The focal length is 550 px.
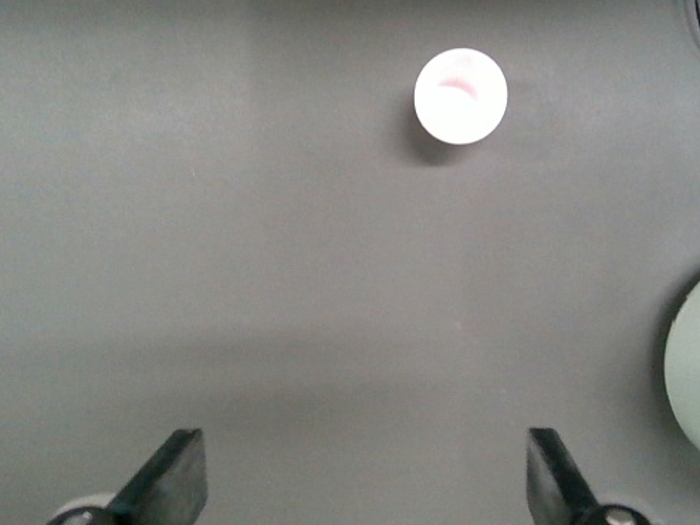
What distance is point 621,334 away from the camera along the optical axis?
0.543m

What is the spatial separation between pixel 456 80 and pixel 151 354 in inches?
16.40

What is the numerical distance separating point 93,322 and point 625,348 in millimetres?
553

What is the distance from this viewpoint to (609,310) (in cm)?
54.1

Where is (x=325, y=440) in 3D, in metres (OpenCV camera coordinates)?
(-0.025, 0.190, 0.590)

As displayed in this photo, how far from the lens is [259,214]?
55.9cm

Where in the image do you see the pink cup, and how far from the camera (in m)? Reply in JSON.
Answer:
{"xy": [459, 98], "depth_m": 0.522}

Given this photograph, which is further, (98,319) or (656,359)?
(98,319)

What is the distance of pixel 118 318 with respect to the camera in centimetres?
59.0

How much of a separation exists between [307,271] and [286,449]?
0.638 feet

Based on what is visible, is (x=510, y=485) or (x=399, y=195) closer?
(x=399, y=195)

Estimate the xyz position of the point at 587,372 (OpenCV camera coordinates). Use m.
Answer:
(0.246, 0.114, 0.553)

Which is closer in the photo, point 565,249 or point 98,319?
point 565,249

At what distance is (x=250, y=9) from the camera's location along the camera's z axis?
530 millimetres

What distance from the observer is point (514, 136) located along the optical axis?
524 mm

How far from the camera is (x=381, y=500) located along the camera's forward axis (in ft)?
1.952

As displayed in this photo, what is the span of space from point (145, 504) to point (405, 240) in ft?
1.464

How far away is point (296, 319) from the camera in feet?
1.878
